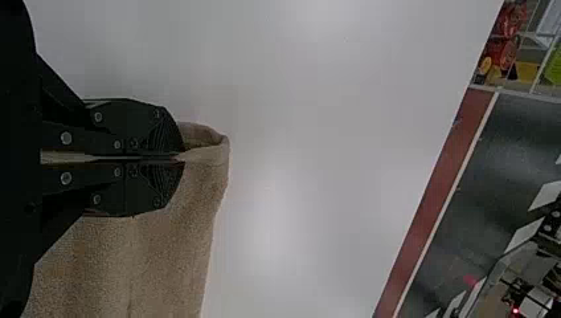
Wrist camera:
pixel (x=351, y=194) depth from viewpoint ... 38.3cm
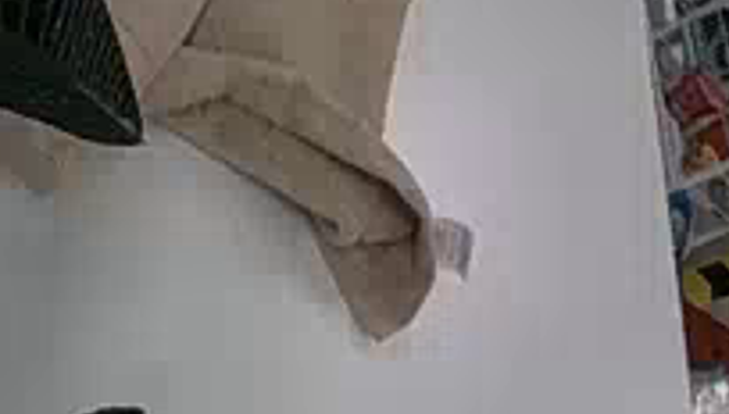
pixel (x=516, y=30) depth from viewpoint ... 56.8cm
